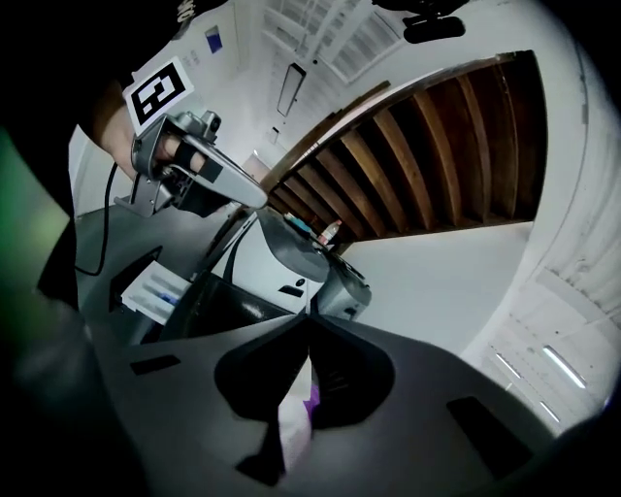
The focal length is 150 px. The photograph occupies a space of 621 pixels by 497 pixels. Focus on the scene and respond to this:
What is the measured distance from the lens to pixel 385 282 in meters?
1.368

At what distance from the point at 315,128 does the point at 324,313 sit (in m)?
1.886

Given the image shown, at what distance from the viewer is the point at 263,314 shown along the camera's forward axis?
0.441 metres

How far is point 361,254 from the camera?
1760mm

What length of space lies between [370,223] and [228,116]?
2.823 meters

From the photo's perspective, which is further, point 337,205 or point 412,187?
point 337,205

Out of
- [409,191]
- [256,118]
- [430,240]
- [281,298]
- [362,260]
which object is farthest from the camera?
[256,118]

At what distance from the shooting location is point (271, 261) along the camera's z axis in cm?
60.9

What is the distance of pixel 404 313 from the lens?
43.31 inches

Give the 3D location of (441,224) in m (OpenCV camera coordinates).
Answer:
(1.279, -0.188, 1.141)

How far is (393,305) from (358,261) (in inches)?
26.35

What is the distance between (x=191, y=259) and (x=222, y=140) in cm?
236.3

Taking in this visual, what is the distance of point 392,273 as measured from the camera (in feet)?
4.462

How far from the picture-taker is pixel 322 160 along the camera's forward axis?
1.133 meters

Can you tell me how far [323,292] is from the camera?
113.6cm

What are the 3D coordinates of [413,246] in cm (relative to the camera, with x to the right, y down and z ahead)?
(105.2, 2.1, 131.6)

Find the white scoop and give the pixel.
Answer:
[289,417]

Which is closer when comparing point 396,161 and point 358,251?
point 396,161
